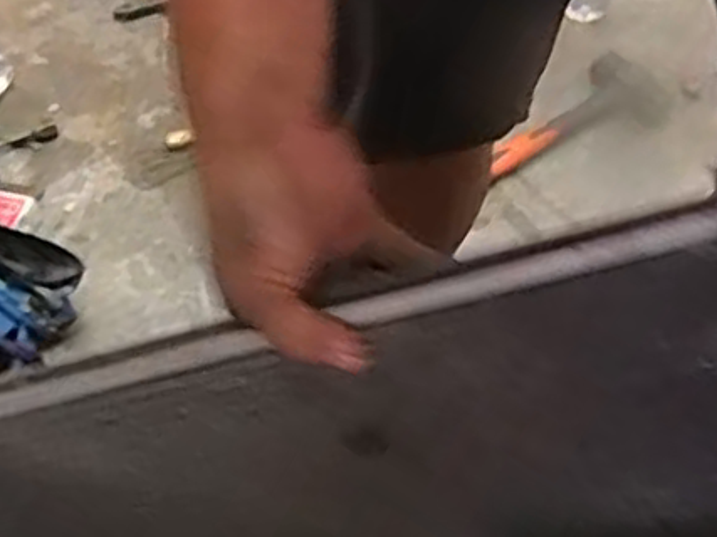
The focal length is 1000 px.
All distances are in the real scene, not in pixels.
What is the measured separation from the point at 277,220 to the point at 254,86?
0.201 ft

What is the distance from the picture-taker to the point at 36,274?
1.125 metres

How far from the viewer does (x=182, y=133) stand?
139.0 cm

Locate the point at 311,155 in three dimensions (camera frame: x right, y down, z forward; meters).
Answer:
(-0.022, -0.053, 0.464)

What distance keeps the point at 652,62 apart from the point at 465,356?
109.1cm

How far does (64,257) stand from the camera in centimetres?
115.0

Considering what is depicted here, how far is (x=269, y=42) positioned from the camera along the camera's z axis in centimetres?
44.6

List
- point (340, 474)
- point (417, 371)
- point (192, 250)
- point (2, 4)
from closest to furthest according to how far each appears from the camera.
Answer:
point (417, 371), point (340, 474), point (192, 250), point (2, 4)

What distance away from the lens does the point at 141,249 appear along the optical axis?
127.3cm

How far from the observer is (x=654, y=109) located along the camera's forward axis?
1.443m

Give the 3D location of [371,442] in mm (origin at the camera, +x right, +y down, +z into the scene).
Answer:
(7, 94, 542)

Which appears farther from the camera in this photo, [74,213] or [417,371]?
[74,213]

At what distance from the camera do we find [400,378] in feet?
1.670

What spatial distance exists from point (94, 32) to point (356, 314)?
3.921 feet

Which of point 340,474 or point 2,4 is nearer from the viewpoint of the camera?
point 340,474

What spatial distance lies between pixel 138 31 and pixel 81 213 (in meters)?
0.379

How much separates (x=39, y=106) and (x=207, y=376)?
102.5 centimetres

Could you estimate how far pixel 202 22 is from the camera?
0.436 metres

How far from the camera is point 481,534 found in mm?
599

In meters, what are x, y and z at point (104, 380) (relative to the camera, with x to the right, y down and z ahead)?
(-0.129, 0.057, 0.512)

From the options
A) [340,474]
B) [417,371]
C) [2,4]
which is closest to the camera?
[417,371]

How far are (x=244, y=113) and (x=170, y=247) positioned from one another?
0.847 meters
